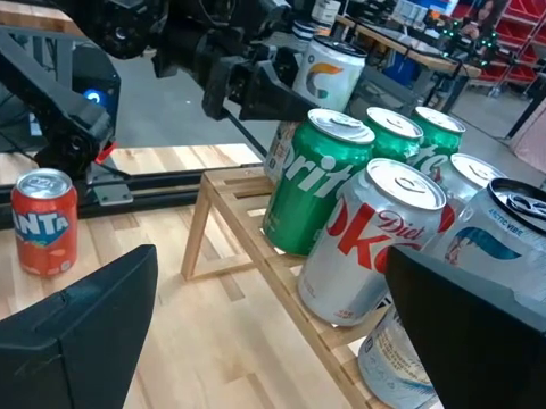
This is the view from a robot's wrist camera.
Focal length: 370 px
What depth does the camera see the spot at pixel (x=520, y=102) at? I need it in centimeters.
553.5 centimeters

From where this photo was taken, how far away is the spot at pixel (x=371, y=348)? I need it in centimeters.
25.2 centimeters

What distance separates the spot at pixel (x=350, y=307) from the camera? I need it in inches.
10.8 inches

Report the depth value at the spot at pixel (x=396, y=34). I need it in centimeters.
319.8 centimeters

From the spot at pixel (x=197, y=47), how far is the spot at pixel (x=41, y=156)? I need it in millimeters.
251 millimeters

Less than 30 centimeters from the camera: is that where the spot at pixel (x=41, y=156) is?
no

